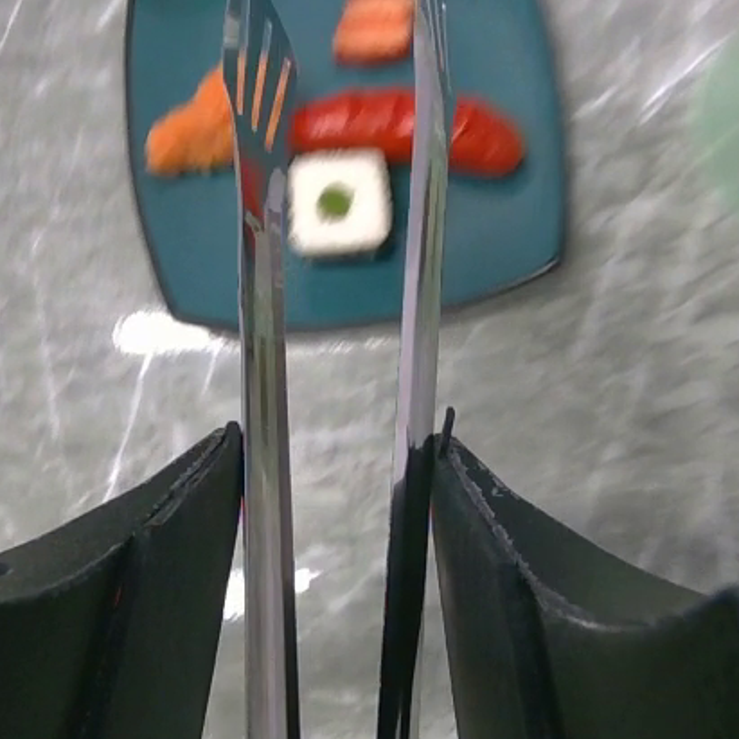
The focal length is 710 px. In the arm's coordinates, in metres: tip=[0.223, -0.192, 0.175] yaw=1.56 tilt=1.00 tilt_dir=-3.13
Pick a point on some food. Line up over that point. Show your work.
Food: at (340, 189)
Spot straight below the gripper: (363, 449)
Error right in the picture ≈ -0.010 m
Error up in the picture ≈ 0.104 m
Picture right, in the arm's axes = (cos(yaw), sin(yaw)) = (cos(1.56), sin(1.56)) = (0.011, 1.000)
Picture up, in the arm's axes = (-sin(yaw), cos(yaw)) = (-1.000, 0.011)
Move = error right × picture right + error up × picture up = -0.010 × (0.011, 1.000) + 0.104 × (-1.000, 0.011) = (-0.104, -0.009) m
Target = tip + move = (0.223, -0.192) + (-0.104, -0.009) = (0.119, -0.201) m
Length of the move = √((-0.104)² + (-0.009)²) = 0.104 m
Lined up before the move (within 0.02 m)? 0.104 ≥ 0.02, so no
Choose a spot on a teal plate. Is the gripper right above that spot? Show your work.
Teal plate: at (504, 223)
Spot straight below the gripper: (363, 449)
Error right in the picture ≈ 0.058 m
Error up in the picture ≈ 0.094 m
Picture right, in the arm's axes = (cos(yaw), sin(yaw)) = (cos(1.56), sin(1.56)) = (0.011, 1.000)
Picture up, in the arm's axes = (-sin(yaw), cos(yaw)) = (-1.000, 0.011)
Move = error right × picture right + error up × picture up = 0.058 × (0.011, 1.000) + 0.094 × (-1.000, 0.011) = (-0.093, 0.059) m
Target = tip + move = (0.223, -0.192) + (-0.093, 0.059) = (0.130, -0.133) m
Length of the move = √((-0.093)² + 0.059²) = 0.110 m
Lined up (within 0.02 m)? 0.110 ≥ 0.02, so no
